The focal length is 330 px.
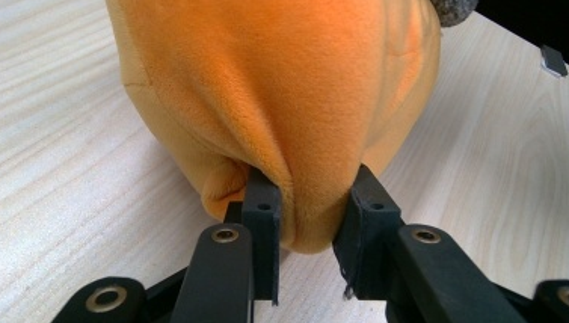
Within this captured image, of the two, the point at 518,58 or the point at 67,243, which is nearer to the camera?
the point at 67,243

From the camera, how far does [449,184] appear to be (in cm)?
19.2

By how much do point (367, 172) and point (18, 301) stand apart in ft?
0.393

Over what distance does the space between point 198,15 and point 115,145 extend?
0.289ft

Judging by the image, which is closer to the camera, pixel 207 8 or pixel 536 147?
pixel 207 8

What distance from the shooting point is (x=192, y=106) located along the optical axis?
81mm

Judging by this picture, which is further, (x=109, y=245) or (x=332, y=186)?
(x=109, y=245)

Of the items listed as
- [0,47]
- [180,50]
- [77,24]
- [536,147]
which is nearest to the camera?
[180,50]

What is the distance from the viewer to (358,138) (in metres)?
0.083

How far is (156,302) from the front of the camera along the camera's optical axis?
63mm

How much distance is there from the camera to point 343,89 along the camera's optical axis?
0.273 feet

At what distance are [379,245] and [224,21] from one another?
2.69 inches

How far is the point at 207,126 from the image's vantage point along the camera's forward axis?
0.083 m

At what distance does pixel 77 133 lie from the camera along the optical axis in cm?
14.6

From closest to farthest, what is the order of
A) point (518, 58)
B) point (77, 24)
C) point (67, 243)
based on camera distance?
1. point (67, 243)
2. point (77, 24)
3. point (518, 58)

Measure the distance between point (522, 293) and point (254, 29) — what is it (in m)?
0.178

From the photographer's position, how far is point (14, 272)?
0.109 meters

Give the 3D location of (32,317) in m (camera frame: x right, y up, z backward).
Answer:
(-0.082, -0.051, -0.103)

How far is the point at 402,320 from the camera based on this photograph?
0.069m

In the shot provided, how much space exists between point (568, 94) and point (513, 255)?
0.720 ft

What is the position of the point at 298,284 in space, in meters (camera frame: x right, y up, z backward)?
(0.006, -0.051, -0.134)

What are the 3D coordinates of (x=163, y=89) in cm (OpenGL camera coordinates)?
(-3.0, 1.8, -8.1)

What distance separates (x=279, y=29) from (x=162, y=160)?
9.1cm
